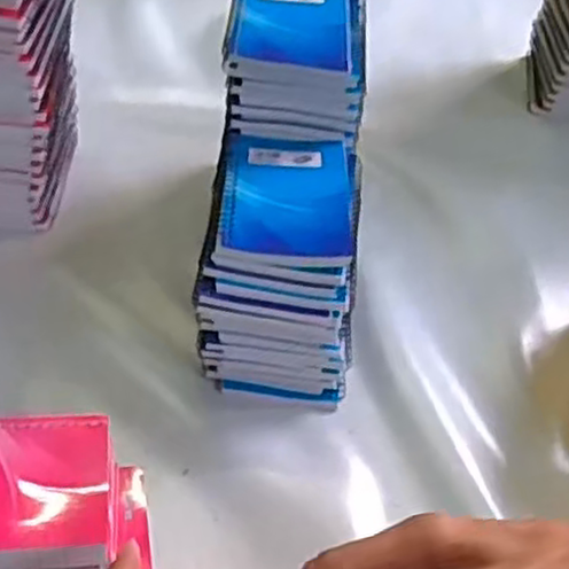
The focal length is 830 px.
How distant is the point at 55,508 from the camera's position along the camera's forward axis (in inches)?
15.82

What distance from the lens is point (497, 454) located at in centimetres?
53.8

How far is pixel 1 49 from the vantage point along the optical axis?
566 millimetres

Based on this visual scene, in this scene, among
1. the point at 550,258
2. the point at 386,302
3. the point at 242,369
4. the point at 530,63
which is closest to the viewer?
the point at 242,369

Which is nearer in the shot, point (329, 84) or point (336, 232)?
point (336, 232)

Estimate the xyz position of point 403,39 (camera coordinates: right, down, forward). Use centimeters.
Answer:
(13.6, -28.0, 97.7)

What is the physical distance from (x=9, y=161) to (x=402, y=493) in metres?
0.38

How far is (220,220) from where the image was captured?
20.53 inches

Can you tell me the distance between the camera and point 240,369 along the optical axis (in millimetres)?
561

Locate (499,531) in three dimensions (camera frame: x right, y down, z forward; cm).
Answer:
(8.9, 10.2, 34.0)

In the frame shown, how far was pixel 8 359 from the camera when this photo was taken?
57.4cm

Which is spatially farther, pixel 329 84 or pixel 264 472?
pixel 329 84

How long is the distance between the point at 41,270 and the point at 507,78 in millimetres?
569

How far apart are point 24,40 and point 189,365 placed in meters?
0.25

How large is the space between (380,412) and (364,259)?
0.523 feet

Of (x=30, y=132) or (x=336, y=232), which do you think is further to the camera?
(x=30, y=132)

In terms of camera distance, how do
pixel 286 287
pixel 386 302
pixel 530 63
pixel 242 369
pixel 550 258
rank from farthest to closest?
1. pixel 530 63
2. pixel 550 258
3. pixel 386 302
4. pixel 242 369
5. pixel 286 287

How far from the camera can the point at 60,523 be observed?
0.40m

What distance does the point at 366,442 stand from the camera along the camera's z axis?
21.47 inches

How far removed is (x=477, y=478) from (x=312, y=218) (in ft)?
0.66

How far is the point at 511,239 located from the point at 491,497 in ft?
0.90

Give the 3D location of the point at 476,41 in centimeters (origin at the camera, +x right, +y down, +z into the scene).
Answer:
(22.4, -28.3, 100.1)

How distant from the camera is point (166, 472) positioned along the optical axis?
50.9cm
